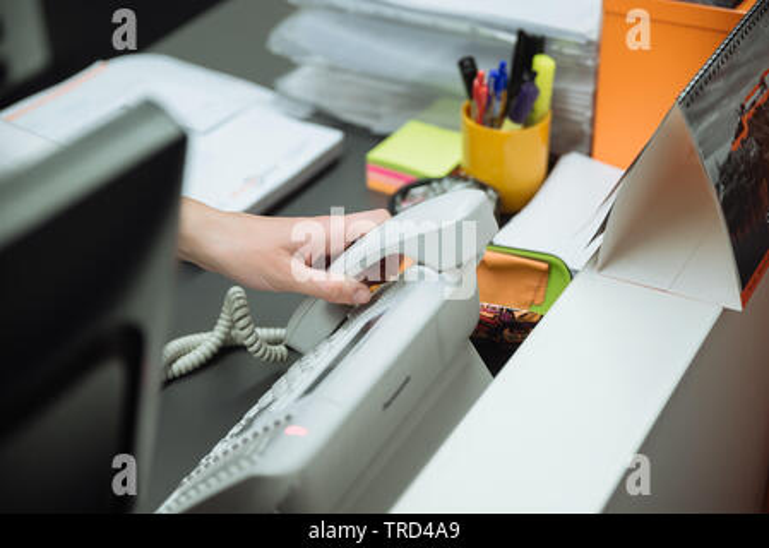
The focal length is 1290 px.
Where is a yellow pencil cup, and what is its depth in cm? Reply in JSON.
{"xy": [507, 158], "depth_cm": 112.7}
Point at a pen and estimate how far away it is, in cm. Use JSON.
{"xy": [516, 67], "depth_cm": 110.7}
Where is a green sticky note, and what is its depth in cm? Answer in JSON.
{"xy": [418, 149], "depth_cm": 121.2}
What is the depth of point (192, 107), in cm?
130.3
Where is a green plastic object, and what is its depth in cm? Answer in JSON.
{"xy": [554, 276], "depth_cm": 102.2}
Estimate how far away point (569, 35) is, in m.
1.143
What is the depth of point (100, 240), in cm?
60.6
